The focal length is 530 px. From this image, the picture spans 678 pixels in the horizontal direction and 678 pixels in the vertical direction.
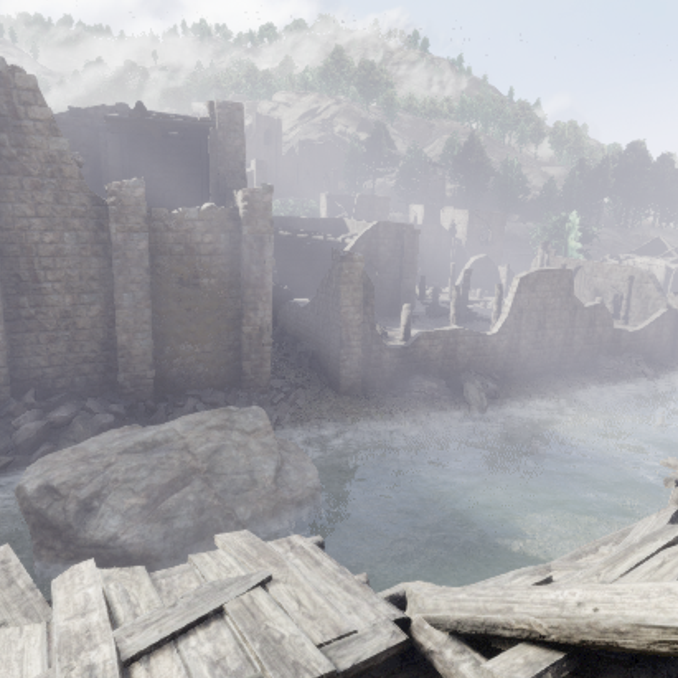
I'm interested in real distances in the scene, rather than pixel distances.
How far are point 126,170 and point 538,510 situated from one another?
1039 inches

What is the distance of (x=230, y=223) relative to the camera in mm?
23126

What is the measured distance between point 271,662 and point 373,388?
78.7 feet

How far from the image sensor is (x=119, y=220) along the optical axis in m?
21.2

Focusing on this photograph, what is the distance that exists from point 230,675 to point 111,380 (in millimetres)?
20102

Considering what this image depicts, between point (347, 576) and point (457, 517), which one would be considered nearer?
point (347, 576)

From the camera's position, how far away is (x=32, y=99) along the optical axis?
1973 cm

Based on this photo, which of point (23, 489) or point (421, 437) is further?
point (421, 437)

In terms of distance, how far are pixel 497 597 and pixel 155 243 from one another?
20.8 meters

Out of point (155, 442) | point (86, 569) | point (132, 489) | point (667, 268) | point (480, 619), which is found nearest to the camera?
point (480, 619)

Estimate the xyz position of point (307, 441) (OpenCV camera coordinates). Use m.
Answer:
(-1.29, 4.50, 23.17)

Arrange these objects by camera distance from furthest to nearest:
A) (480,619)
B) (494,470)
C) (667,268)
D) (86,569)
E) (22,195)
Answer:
(667,268) > (494,470) > (22,195) > (86,569) > (480,619)

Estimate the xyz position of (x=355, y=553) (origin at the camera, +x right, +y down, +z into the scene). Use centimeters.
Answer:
(56, 669, 1626)

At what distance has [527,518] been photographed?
18.7 m

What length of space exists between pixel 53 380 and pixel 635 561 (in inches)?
871

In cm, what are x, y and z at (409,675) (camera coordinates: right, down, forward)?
(71, 332, 507)

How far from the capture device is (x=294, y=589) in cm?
592

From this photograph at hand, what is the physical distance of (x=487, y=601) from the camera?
4441 millimetres

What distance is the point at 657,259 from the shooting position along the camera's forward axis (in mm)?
66451

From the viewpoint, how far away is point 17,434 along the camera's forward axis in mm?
19520

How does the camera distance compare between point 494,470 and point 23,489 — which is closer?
point 23,489

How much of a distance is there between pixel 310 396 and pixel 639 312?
31.2 metres

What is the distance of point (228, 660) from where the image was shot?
4.77 m
